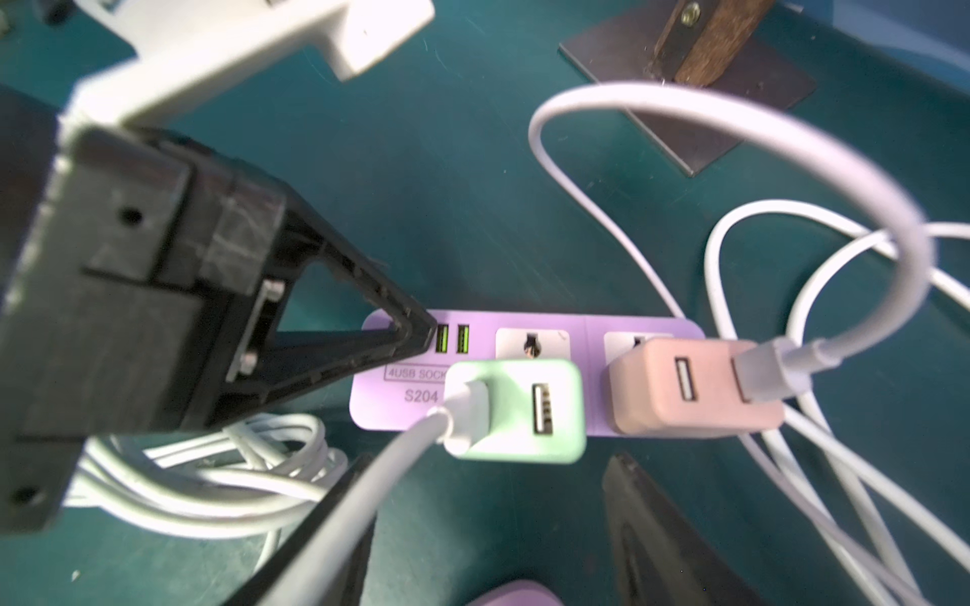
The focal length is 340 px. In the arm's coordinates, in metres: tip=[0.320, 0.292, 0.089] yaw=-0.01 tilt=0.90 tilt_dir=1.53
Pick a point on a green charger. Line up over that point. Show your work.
Green charger: pixel (511, 415)
Spot straight below the gripper: (490, 469)
Error right in the image ≈ 0.004 m
Error up in the image ≈ 0.017 m
Image right, in the arm's axes = (cos(yaw), sin(yaw)) = (cos(-0.01), sin(-0.01)) = (1.000, -0.010)
Image up, in the arm's axes = (-sin(yaw), cos(yaw)) = (0.010, 1.000)
Move = error right · image right + error up · image up = 0.004 · (1.000, -0.010) + 0.017 · (0.010, 1.000) = (0.004, 0.017) m
New position = tip + move = (0.320, 0.292) + (0.004, 0.017) = (0.324, 0.309) m
Distance to move = √(0.004² + 0.017²) = 0.017 m
Lined up to begin with (within 0.02 m)? 0.017 < 0.02, so yes
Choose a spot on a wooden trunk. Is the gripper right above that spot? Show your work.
Wooden trunk: pixel (704, 37)
Spot straight below the gripper: (490, 469)
Error right in the image ≈ 0.137 m
Error up in the image ≈ 0.235 m
Image right, in the arm's axes = (cos(yaw), sin(yaw)) = (cos(-0.01), sin(-0.01)) = (1.000, -0.010)
Image up, in the arm's axes = (-sin(yaw), cos(yaw)) = (0.010, 1.000)
Move = error right · image right + error up · image up = 0.137 · (1.000, -0.010) + 0.235 · (0.010, 1.000) = (0.139, 0.234) m
New position = tip + move = (0.320, 0.292) + (0.139, 0.234) = (0.459, 0.526) m
Distance to move = √(0.139² + 0.234²) = 0.272 m
Lined up (within 0.02 m)? 0.272 ≥ 0.02, so no
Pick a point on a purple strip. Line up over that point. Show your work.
Purple strip: pixel (583, 342)
Spot straight below the gripper: (490, 469)
Error right in the image ≈ 0.041 m
Error up in the image ≈ 0.050 m
Image right, in the arm's axes = (cos(yaw), sin(yaw)) = (cos(-0.01), sin(-0.01)) = (1.000, -0.010)
Image up, in the arm's axes = (-sin(yaw), cos(yaw)) = (0.010, 1.000)
Move = error right · image right + error up · image up = 0.041 · (1.000, -0.010) + 0.050 · (0.010, 1.000) = (0.042, 0.050) m
New position = tip + move = (0.320, 0.292) + (0.042, 0.050) = (0.362, 0.342) m
Distance to move = √(0.042² + 0.050²) = 0.065 m
Lined up to begin with (within 0.02 m)? 0.065 ≥ 0.02, so no
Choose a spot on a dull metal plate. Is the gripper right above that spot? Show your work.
Dull metal plate: pixel (771, 83)
Spot straight below the gripper: (490, 469)
Error right in the image ≈ 0.221 m
Error up in the image ≈ 0.253 m
Image right, in the arm's axes = (cos(yaw), sin(yaw)) = (cos(-0.01), sin(-0.01)) = (1.000, -0.010)
Image up, in the arm's axes = (-sin(yaw), cos(yaw)) = (0.010, 1.000)
Move = error right · image right + error up · image up = 0.221 · (1.000, -0.010) + 0.253 · (0.010, 1.000) = (0.224, 0.251) m
New position = tip + move = (0.320, 0.292) + (0.224, 0.251) = (0.544, 0.543) m
Distance to move = √(0.224² + 0.251²) = 0.336 m
Lined up (within 0.02 m)? 0.336 ≥ 0.02, so no
